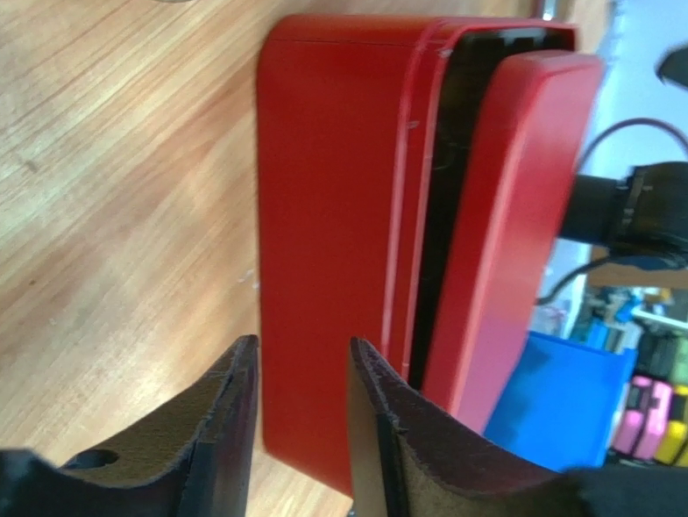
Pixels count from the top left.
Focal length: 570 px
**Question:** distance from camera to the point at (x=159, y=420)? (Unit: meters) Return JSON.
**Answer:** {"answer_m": 0.087}

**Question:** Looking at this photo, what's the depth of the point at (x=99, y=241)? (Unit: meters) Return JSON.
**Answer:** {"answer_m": 0.144}

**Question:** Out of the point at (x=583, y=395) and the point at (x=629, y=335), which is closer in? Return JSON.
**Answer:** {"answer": "point at (x=583, y=395)"}

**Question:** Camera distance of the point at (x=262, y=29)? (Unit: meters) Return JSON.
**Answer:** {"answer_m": 0.181}

